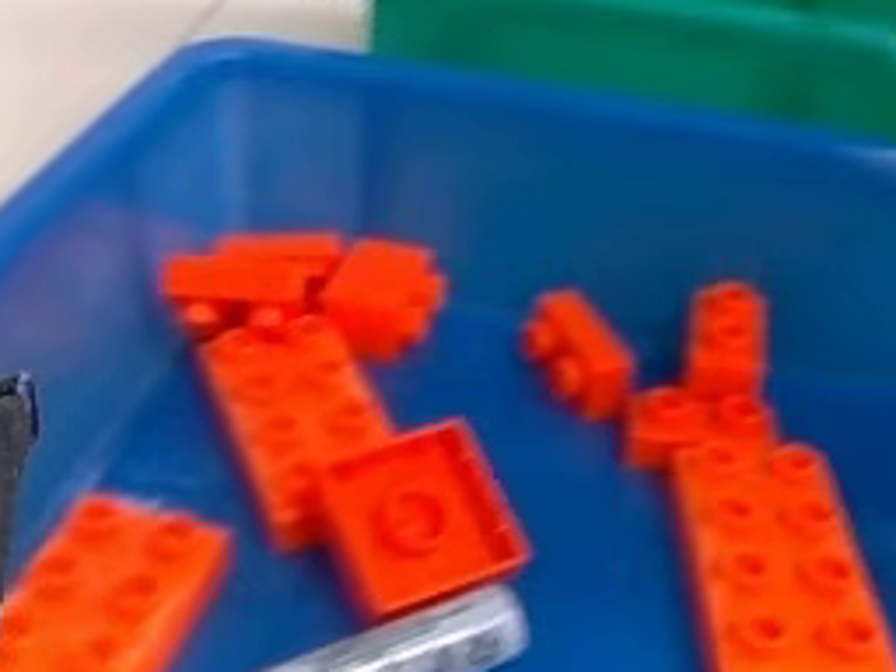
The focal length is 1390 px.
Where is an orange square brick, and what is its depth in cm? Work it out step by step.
Location: (425, 519)
Edges: (338, 559), (495, 481)
Apparent span = √((495 − 338)² + (559 − 481)²) = 175 px
Physical span ≈ 3.2 cm
Depth = focal length × physical span / apparent span = 1390 × 3.2 / 175 = 25.4 cm
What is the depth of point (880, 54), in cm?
31.2
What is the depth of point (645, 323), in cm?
32.4
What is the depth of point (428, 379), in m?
0.31
